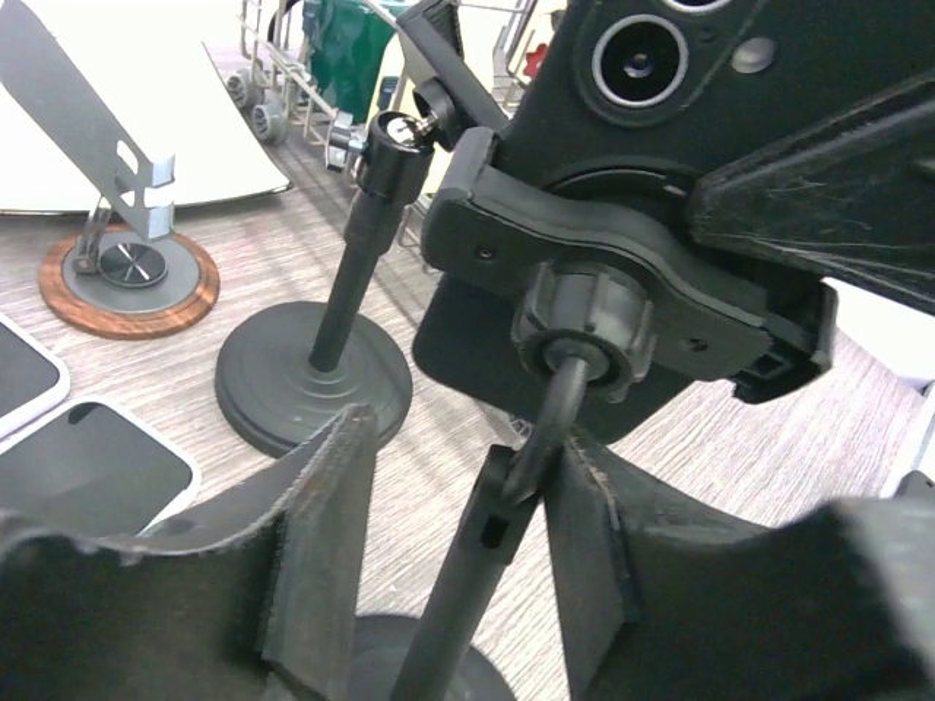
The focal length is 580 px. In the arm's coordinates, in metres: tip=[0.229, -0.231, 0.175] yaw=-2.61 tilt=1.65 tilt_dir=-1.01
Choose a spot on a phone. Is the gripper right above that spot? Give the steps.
Phone: pixel (89, 470)
Where the gripper would land: (455, 423)
Gap right in the picture: about -0.123 m
Gap up in the picture: about 0.051 m (measured parallel to the ground, though from here the point appears below the landing spot)
Picture right, in the arm's axes = (cos(yaw), sin(yaw)) = (cos(-2.61), sin(-2.61)) = (-0.862, -0.507)
Picture up, in the arm's axes = (-sin(yaw), cos(yaw)) = (0.507, -0.862)
Move = gap right * picture right + gap up * picture up = -0.123 * (-0.862, -0.507) + 0.051 * (0.507, -0.862) = (0.132, 0.018) m
New position = tip + move = (0.229, -0.231) + (0.132, 0.018) = (0.361, -0.213) m
Length of the move = sqrt(0.132^2 + 0.018^2) = 0.133 m
Lined up (within 0.02 m)? 0.133 >= 0.02, so no
